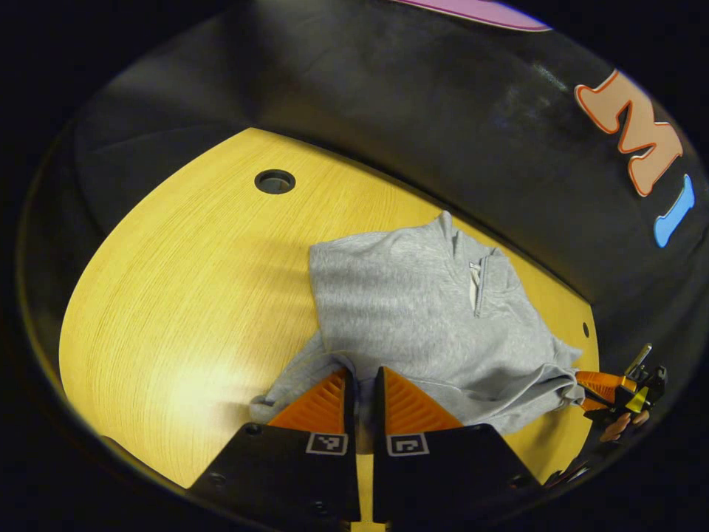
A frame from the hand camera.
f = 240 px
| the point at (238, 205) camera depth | 233 mm |
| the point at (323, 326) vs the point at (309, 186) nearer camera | the point at (323, 326) |
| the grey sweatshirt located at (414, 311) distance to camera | 208 mm |
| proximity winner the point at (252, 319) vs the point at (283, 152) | the point at (252, 319) |
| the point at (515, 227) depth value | 359 mm |
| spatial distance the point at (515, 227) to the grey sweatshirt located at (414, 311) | 314 mm |
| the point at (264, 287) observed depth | 198 mm |
